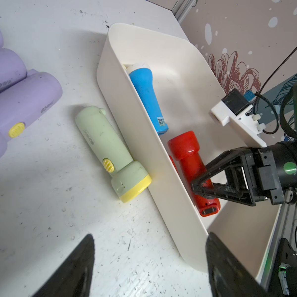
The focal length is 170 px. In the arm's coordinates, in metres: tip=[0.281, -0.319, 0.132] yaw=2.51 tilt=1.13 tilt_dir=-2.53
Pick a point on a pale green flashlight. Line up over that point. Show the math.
Pale green flashlight: at (108, 151)
Where the gripper would land: (87, 247)
Gap right in the picture ~ -0.003 m
Gap up in the picture ~ 0.093 m
Picture right, in the arm's axes = (cos(yaw), sin(yaw)) = (cos(2.51), sin(2.51)) = (-0.807, 0.590)
Picture up, in the arm's axes = (-sin(yaw), cos(yaw)) = (-0.590, -0.807)
Move = gap right * picture right + gap up * picture up = -0.003 * (-0.807, 0.590) + 0.093 * (-0.590, -0.807) = (-0.052, -0.077) m
New position = tip + move = (0.281, -0.319) + (-0.052, -0.077) = (0.229, -0.396) m
Distance to move = sqrt((-0.052)**2 + (-0.077)**2) = 0.093 m
Lined up already (within 0.02 m)? 0.093 >= 0.02, so no
